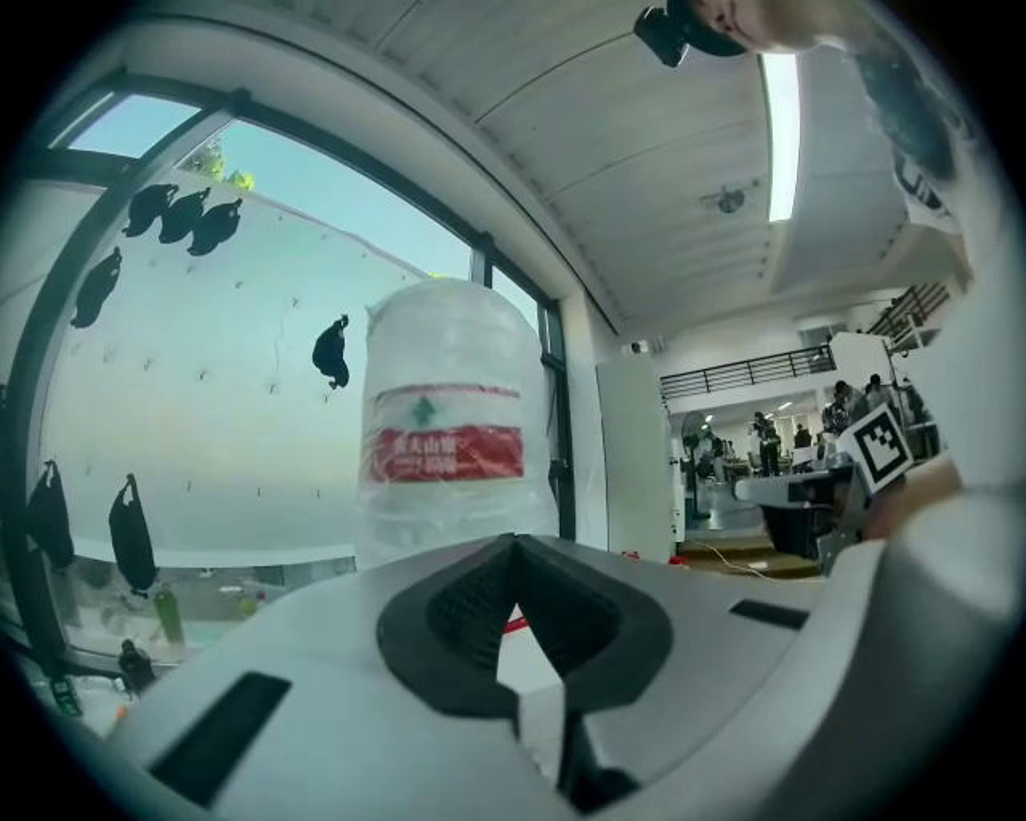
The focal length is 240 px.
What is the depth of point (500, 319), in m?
0.306
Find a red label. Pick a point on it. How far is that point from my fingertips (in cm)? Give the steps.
Where the fingertips would meet: pixel (527, 524), depth ≈ 11.0 cm
Red label: pixel (472, 451), depth ≈ 24.0 cm
Ahead = object depth − fingertip depth = 24.0 − 11.0 = 13.0 cm
Right of the fingertips ≈ -4.7 cm
Down from the fingertips ≈ -1.5 cm
Total distance = √(ahead² + right² + down²) = √(13.0² + (-4.7)² + (-1.5)²) = 13.9 cm
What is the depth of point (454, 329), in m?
0.266
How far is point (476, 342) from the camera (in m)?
0.273
